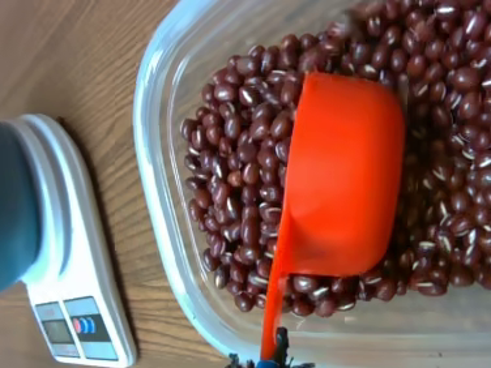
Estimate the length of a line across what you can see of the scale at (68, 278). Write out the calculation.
True span ≈ 21.3 cm
Opposite edges: (26, 114), (91, 364)
Span in pixels = √((91 − 26)² + (364 − 114)²) = 258 px
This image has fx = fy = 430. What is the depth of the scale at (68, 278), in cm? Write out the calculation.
Distance from the camera = focal length × true span ÷ span in pixels = 430 × 21.3 ÷ 258 = 35.5 cm
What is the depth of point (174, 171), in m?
0.154
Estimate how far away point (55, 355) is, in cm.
42.1
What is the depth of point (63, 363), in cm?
44.7
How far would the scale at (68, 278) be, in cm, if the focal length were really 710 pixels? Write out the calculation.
Distance from the camera = focal length × true span ÷ span in pixels = 710 × 21.3 ÷ 258 = 58.6 cm
